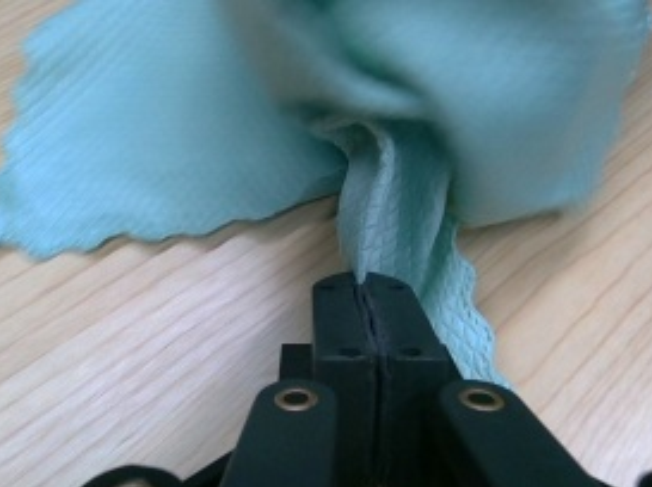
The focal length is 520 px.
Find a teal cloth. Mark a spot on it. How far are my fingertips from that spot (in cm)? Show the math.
Where the fingertips would meet: at (350, 321), depth ≈ 11.4 cm
Teal cloth: at (211, 113), depth ≈ 13.1 cm
Ahead = object depth - fingertip depth = 13.1 - 11.4 = 1.7 cm
Right of the fingertips ≈ -3.4 cm
Down from the fingertips ≈ -5.1 cm
Total distance = √(ahead² + right² + down²) = √(1.7² + (-3.4)² + (-5.1)²) = 6.4 cm
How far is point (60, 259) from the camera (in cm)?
12.8
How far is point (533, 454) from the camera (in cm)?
6.0
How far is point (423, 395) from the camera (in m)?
0.075
